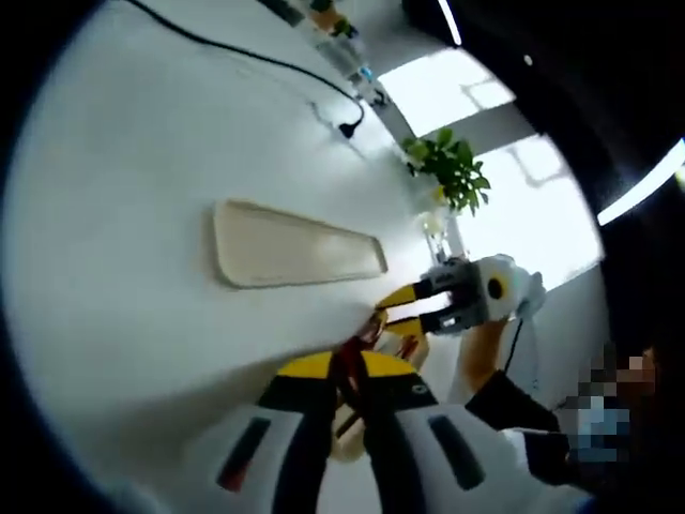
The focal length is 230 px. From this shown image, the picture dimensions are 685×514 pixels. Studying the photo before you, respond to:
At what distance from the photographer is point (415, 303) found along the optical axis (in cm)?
39.3

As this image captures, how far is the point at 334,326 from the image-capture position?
17.7 cm

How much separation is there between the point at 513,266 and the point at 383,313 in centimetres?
15.3

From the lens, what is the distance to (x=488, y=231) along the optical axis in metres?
2.198

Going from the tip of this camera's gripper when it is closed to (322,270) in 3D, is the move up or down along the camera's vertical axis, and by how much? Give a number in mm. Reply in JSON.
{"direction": "up", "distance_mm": 37}

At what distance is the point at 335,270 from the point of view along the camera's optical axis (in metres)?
0.206

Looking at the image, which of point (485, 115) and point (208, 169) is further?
point (485, 115)

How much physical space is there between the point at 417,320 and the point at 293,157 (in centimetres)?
21.9

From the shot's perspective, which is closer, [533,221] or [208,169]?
[208,169]

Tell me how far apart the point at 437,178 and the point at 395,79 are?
11.230ft

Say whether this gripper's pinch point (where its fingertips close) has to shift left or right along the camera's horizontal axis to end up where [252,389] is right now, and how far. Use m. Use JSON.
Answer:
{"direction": "left", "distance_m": 0.049}

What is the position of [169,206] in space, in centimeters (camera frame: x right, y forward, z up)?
(-9.5, 8.9, 2.5)

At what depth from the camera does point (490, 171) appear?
2189 mm

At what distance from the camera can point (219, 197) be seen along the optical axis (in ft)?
0.397

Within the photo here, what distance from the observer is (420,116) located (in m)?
2.734

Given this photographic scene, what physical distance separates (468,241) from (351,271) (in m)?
2.512

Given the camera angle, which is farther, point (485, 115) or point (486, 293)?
point (485, 115)

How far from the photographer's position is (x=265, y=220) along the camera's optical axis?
0.496ft

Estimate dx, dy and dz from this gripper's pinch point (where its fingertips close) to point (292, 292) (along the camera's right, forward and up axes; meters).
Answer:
(-0.037, 0.027, 0.023)

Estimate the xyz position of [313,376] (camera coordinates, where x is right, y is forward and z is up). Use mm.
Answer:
(-16, 86, -53)

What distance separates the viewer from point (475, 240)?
228.0 cm

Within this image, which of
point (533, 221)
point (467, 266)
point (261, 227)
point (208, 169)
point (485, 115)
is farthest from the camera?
point (485, 115)

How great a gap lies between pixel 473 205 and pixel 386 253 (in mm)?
755

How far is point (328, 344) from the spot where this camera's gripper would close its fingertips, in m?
0.044

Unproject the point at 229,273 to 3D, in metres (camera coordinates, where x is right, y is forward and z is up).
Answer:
(-0.066, 0.111, -0.011)

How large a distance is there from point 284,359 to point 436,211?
92.1cm

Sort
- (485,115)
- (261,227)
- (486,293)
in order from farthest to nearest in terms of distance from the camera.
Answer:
(485,115)
(486,293)
(261,227)
